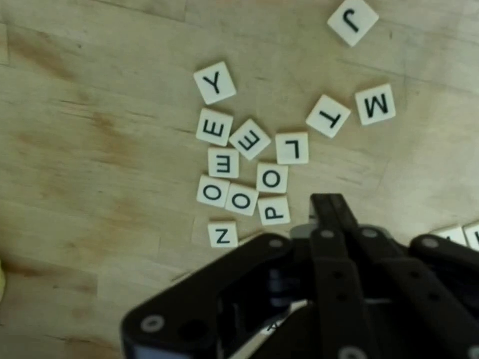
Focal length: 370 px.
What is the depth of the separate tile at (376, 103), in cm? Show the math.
Physical span ≈ 1.9 cm
Opposite edges: (358, 109), (393, 99)
Span in pixels = √((393 − 358)² + (109 − 99)²) = 36 px
Distance = focal length × physical span ÷ span in pixels = 370 × 1.9 ÷ 36 = 19.5 cm
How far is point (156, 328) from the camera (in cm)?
8.4
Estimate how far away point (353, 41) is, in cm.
18.8
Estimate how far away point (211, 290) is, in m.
0.097
